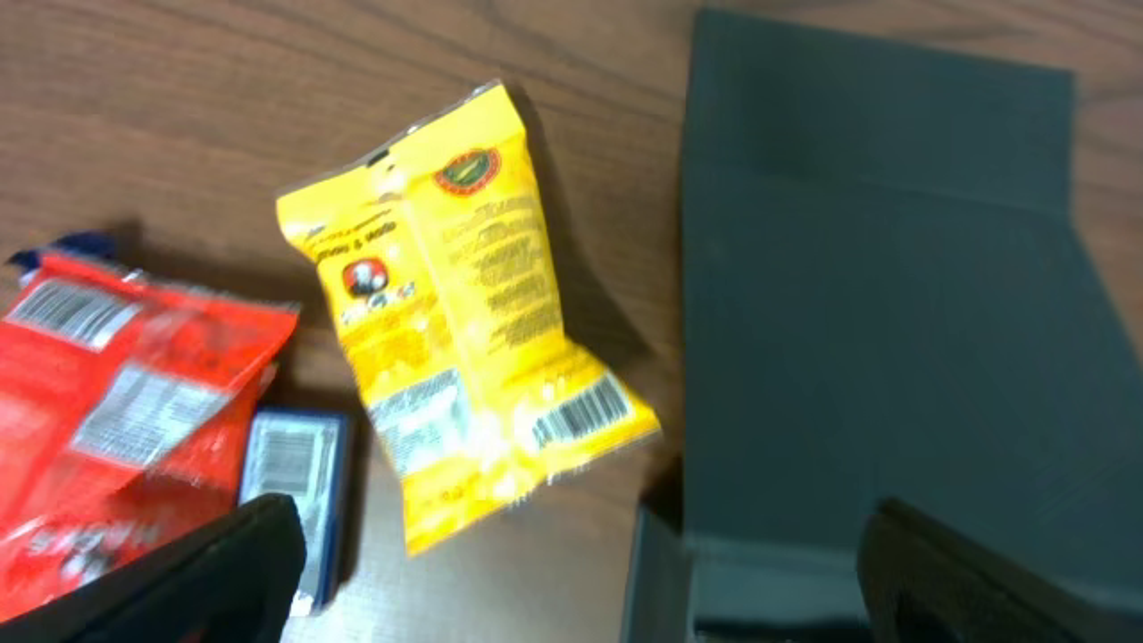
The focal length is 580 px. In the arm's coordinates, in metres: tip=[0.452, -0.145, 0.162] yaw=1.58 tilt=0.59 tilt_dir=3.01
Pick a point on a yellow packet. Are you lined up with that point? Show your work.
Yellow packet: at (497, 404)
Where the gripper would land: (540, 453)
Error right in the image ≈ -0.017 m
Error up in the image ≈ 0.018 m
Image right, in the arm's axes = (cos(yaw), sin(yaw)) = (cos(1.58), sin(1.58)) = (-0.009, 1.000)
Image up, in the arm's axes = (-sin(yaw), cos(yaw)) = (-1.000, -0.009)
Move = error right × image right + error up × image up = -0.017 × (-0.009, 1.000) + 0.018 × (-1.000, -0.009) = (-0.018, -0.017) m
New position = tip + move = (0.452, -0.145) + (-0.018, -0.017) = (0.434, -0.162) m
Distance to move = √((-0.018)² + (-0.017)²) = 0.025 m
Lined up (within 0.02 m)? 0.025 ≥ 0.02, so no
